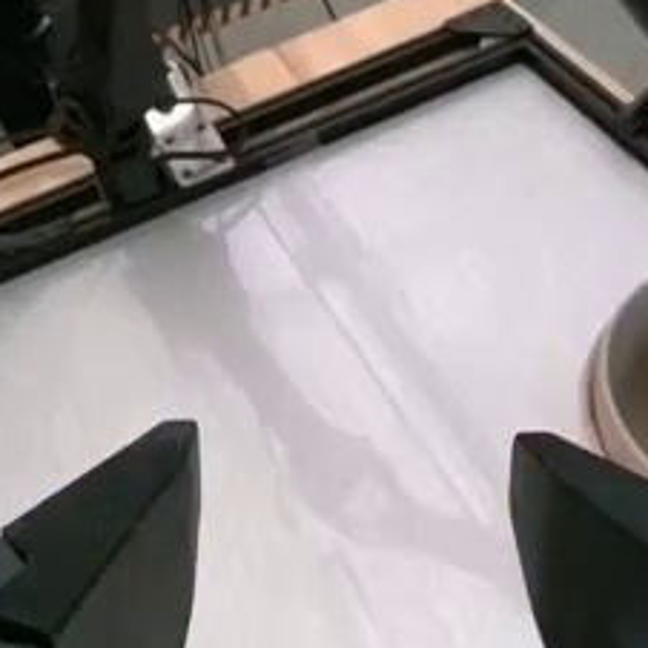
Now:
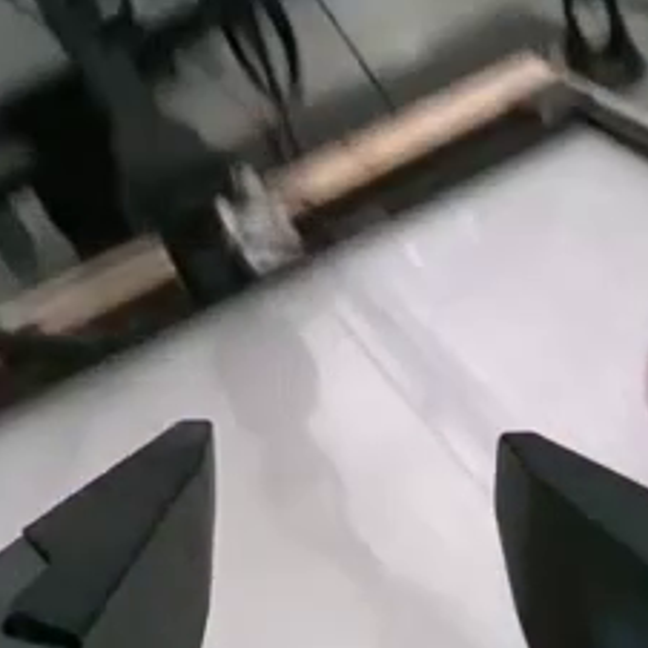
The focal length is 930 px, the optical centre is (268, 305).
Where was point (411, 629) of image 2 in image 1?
[336, 590]
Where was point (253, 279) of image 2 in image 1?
[177, 191]
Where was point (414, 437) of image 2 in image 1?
[342, 390]
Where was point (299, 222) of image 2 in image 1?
[224, 129]
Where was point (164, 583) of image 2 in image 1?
on the gripper
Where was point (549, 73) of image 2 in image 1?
out of view
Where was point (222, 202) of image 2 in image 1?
[149, 106]
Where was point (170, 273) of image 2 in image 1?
[89, 177]
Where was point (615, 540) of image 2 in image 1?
on the gripper
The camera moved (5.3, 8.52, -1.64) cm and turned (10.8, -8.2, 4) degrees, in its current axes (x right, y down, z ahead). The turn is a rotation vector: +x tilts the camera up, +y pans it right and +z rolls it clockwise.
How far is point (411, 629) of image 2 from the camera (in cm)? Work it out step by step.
In image 1: (336, 590)
Lens distortion: small
Corrected for the turn = (336, 590) rotated by (-10.8, 8.2, -4) degrees = (512, 795)
Disparity in y = 795 - 629 = 166 px
Pixels from centre = 795 - 305 = 490 px
Depth = (focal length · move down - pixels from centre · move ahead) / disparity = (930 · 8.52 - 490 · (-1.64)) / 166 = (7923.6 - (-803.6)) / 166 = 8727.2 / 166 = 52.6 cm
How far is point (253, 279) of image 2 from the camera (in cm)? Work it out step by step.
In image 1: (177, 191)
Lens distortion: small
Corrected for the turn = (177, 191) rotated by (-10.8, 8.2, -4) degrees = (309, 369)
Disparity in y = 369 - 279 = 90 px
Pixels from centre = 369 - 305 = 64 px
Depth = (focal length · move down - pixels from centre · move ahead) / disparity = (930 · 8.52 - 64 · (-1.64)) / 90 = (7923.6 - (-104.96)) / 90 = 8028.56 / 90 = 89.2 cm
